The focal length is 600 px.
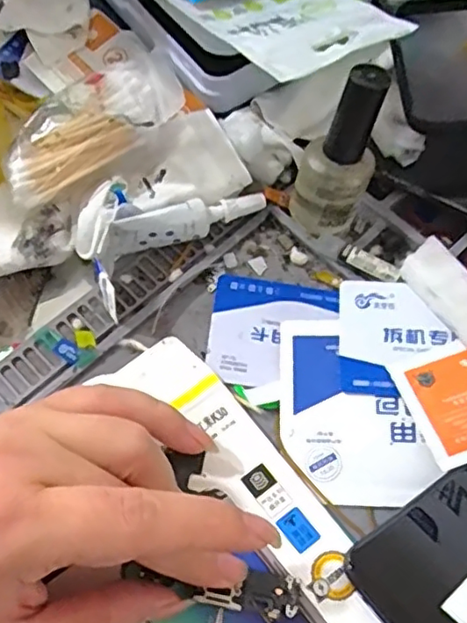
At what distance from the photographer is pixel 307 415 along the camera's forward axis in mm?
263

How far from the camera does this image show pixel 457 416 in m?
0.254

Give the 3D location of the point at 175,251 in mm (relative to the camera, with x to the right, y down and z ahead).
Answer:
(-30, -28, 300)

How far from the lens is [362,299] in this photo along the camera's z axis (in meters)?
0.281

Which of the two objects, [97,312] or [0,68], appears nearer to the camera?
[97,312]

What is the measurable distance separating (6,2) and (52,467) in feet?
0.973

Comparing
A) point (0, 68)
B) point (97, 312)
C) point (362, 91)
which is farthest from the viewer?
point (0, 68)

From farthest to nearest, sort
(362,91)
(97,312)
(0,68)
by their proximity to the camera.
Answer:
(0,68)
(97,312)
(362,91)

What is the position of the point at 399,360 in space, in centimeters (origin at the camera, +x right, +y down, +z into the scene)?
(7.2, 2.3, 26.9)

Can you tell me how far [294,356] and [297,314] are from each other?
0.071 ft

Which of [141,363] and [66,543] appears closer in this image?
[66,543]

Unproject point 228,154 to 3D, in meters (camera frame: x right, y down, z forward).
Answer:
(-0.004, -0.074, 0.300)

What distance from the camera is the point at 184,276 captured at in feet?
0.961

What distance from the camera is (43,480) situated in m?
0.175

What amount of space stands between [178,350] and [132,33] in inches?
7.76

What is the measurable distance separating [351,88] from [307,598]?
0.670 ft

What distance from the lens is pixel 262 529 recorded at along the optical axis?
0.636 feet

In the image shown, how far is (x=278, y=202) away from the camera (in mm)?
314

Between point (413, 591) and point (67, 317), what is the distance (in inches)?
7.34

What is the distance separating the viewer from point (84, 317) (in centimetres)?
28.2

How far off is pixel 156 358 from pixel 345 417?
88 millimetres

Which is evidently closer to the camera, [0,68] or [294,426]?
[294,426]

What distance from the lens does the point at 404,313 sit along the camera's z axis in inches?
10.98
